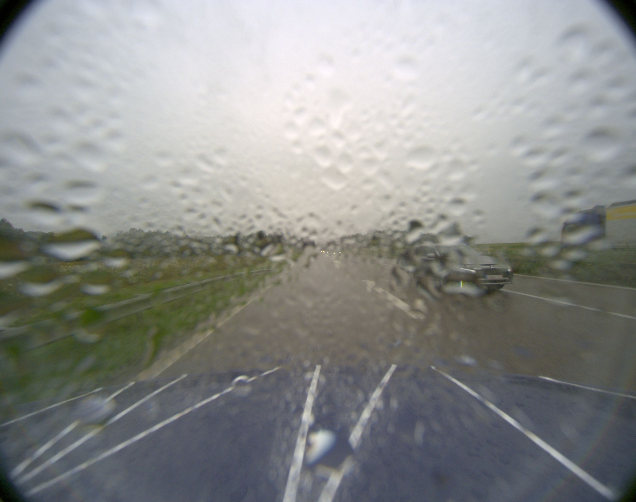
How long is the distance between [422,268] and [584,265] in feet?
20.2

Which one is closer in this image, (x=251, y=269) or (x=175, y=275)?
(x=175, y=275)

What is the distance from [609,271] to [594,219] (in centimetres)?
1117

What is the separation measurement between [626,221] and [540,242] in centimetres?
688

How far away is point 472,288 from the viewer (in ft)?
27.7

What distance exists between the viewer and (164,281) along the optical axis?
46.3ft

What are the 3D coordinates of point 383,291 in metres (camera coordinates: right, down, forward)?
(2.45, 1.42, 8.48)

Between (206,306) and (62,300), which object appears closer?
(206,306)

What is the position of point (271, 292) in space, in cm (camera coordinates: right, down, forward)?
(-195, 159, 913)

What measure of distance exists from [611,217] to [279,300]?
21.4 m

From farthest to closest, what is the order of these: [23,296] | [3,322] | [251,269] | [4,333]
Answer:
[251,269] > [23,296] > [3,322] > [4,333]

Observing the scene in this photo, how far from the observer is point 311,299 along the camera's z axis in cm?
747

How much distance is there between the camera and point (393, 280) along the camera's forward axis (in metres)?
10.9

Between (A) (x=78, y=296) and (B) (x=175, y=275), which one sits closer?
(A) (x=78, y=296)

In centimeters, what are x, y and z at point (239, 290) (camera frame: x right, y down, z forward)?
(-339, 156, 950)

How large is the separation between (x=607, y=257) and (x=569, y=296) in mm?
4248

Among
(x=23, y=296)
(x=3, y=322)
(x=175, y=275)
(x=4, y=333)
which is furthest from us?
(x=175, y=275)

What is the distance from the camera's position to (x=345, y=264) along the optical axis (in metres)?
23.0

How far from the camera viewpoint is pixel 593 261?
8444mm

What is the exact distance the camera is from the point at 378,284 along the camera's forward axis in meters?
10.1

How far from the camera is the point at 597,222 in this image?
15.0m

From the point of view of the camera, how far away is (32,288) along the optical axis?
8164 mm

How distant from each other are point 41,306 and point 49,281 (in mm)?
4874
